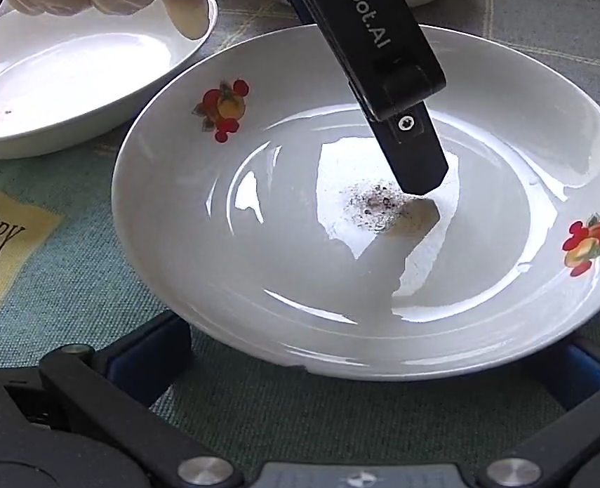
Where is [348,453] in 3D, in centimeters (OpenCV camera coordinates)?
(1.2, 5.5, 12.9)

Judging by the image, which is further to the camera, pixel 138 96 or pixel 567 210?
pixel 138 96

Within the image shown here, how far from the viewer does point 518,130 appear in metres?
0.198

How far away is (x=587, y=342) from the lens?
4.13 inches

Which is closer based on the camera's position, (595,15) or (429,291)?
(429,291)

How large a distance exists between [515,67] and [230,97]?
12.4 cm

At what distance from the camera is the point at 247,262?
171mm

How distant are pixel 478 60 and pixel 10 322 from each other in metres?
0.218

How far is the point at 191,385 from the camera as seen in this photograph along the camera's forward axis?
146mm

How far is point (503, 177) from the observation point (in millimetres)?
188

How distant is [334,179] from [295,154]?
0.022m

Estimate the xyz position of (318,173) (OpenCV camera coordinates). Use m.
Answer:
(0.007, -0.027, 0.198)

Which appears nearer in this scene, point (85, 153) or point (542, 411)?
point (542, 411)

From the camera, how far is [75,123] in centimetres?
19.1

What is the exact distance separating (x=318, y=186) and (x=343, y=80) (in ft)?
0.206

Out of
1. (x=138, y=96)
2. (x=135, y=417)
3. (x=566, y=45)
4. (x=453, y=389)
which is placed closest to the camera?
(x=135, y=417)

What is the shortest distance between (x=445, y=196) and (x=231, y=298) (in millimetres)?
86

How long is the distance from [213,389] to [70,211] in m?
0.102

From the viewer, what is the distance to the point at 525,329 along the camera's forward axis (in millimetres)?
128

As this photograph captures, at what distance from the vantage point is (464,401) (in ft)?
0.446

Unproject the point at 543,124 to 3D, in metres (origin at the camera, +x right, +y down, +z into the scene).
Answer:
(0.098, -0.047, 0.190)

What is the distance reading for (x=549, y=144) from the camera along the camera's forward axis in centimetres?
18.6

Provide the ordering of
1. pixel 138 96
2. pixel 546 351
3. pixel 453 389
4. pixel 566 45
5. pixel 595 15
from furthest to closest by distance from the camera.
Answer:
pixel 595 15 > pixel 566 45 > pixel 138 96 > pixel 453 389 > pixel 546 351
